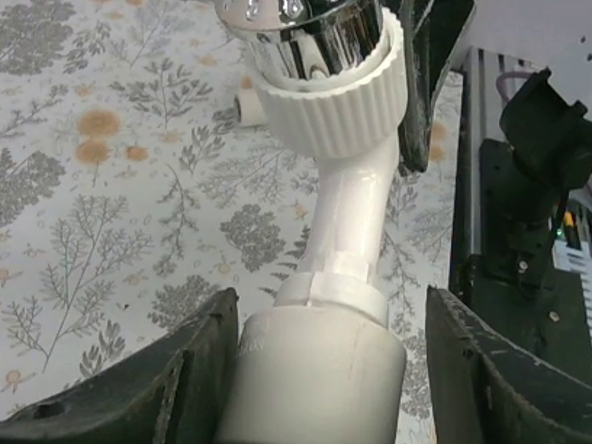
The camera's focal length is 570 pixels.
If you measured straight from pixel 534,153 to pixel 112,344 with a ruler, what would you get in millimetres? Number only. 380
I want to know how far pixel 515,34 is from pixel 70,264. Give it in millimetres. Number only. 638
Pixel 515,34 and pixel 112,344: which is further from the camera? pixel 515,34
How far is pixel 514,290 to pixel 208,360 in millimetres? Number only. 448
I need to know: is pixel 124,321 nearer the camera than pixel 208,360 is? no
Tell me the distance between the camera and pixel 70,264. Give it in millimetres. Number only. 464
What is the distance between the camera and pixel 534,153 in millimetres? Number only. 485
